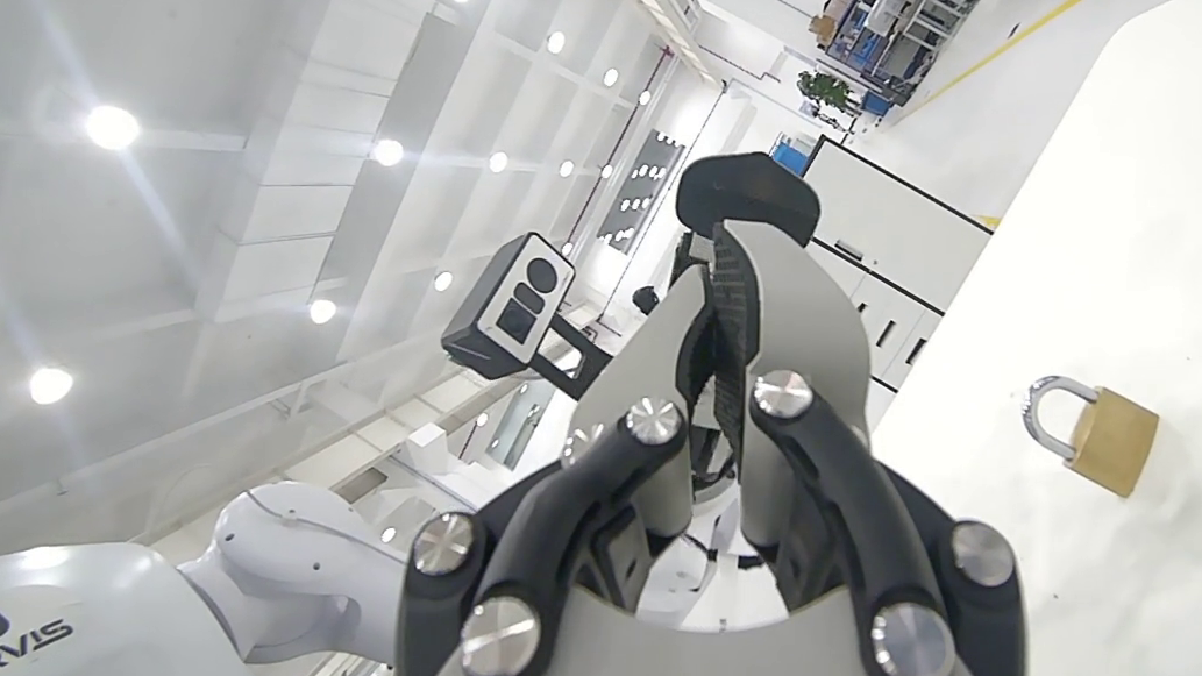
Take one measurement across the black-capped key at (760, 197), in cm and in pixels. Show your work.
Physical span ≈ 6.1 cm
Endpoints: (678, 188), (819, 204)
Span in pixels = √((819 − 678)² + (204 − 188)²) = 142 px
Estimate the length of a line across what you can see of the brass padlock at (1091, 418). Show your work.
Physical span ≈ 4.4 cm
Endpoints: (1067, 466), (1108, 388)
Span in pixels = √((1108 − 1067)² + (466 − 388)²) = 88 px
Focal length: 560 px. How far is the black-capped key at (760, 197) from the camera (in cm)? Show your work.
Distance from the camera = focal length × physical span ÷ span in pixels = 560 × 6.1 ÷ 142 = 24.1 cm
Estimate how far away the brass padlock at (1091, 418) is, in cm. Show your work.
Distance from the camera = focal length × physical span ÷ span in pixels = 560 × 4.4 ÷ 88 = 28.0 cm
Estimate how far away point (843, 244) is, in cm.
209.1
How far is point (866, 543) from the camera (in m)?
0.069
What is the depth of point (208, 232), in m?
3.280
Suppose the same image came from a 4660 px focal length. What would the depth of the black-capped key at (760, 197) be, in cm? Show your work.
Distance from the camera = focal length × physical span ÷ span in pixels = 4660 × 6.1 ÷ 142 = 200.2 cm
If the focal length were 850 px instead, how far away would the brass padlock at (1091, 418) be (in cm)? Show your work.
Distance from the camera = focal length × physical span ÷ span in pixels = 850 × 4.4 ÷ 88 = 42.5 cm
